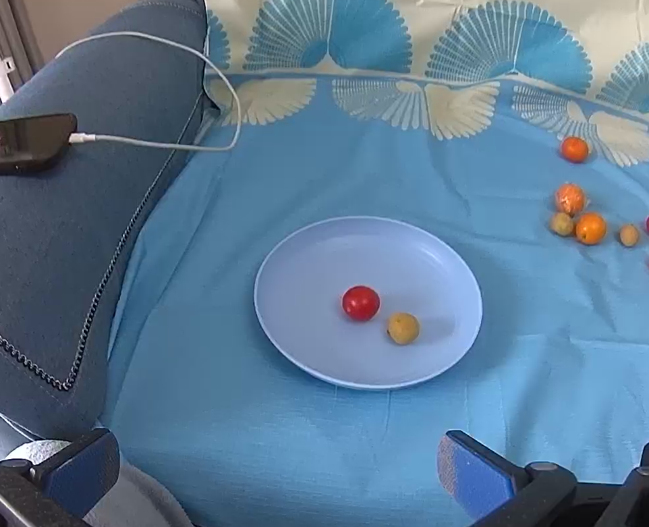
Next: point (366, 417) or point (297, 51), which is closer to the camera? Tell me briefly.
Out of point (366, 417) and point (297, 51), closest to the camera is point (366, 417).

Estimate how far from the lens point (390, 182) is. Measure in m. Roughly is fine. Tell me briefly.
The camera sees point (390, 182) at a depth of 0.57 m.

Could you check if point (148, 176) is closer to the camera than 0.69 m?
Yep.

